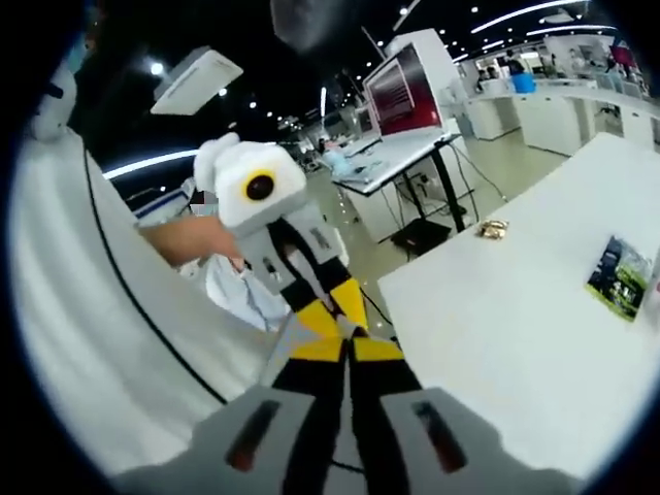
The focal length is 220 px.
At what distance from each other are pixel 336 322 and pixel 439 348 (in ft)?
0.65

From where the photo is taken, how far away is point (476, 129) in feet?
9.36

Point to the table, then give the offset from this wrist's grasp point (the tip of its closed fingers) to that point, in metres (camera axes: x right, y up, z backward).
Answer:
(515,341), offset (0.204, -0.072, -0.060)

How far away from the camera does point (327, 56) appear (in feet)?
10.32

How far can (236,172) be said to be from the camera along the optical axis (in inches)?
4.99

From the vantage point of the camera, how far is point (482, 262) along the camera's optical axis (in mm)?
325

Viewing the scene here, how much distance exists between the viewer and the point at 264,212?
160 millimetres

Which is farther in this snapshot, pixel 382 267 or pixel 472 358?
pixel 382 267

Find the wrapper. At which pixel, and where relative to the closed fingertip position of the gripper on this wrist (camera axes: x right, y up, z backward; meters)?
(492, 228), offset (0.290, 0.082, -0.241)

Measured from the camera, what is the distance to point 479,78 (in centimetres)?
307.5

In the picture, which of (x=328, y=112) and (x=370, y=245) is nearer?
(x=370, y=245)

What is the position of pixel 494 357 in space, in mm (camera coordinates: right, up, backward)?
(185, -143, -191)

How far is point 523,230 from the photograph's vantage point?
1.026 ft

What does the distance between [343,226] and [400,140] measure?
91.17 inches

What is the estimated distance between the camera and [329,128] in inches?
180.71

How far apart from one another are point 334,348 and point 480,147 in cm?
369.5

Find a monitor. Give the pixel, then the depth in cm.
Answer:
(407, 93), 44.2 cm

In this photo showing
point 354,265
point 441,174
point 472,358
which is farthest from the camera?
point 354,265

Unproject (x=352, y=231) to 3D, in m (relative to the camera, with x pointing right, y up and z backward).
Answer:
(0.087, 0.119, -2.588)

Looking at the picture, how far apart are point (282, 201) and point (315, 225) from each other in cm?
3.4

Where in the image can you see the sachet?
(621, 278)
